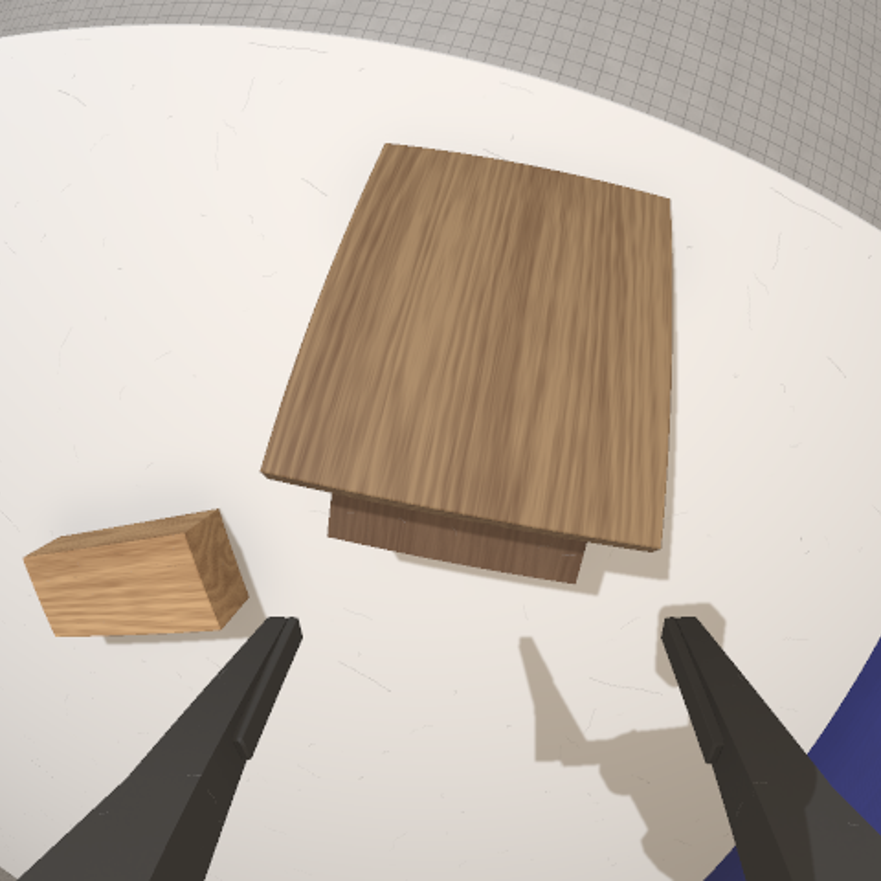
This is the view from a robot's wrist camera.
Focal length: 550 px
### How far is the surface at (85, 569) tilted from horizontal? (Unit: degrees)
0 degrees

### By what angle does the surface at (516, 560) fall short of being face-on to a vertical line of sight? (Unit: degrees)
0 degrees

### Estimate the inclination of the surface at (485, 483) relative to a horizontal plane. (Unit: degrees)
32 degrees

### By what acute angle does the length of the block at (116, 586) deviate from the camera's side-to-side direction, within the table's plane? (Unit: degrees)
12 degrees

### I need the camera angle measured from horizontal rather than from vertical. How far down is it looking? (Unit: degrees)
77 degrees

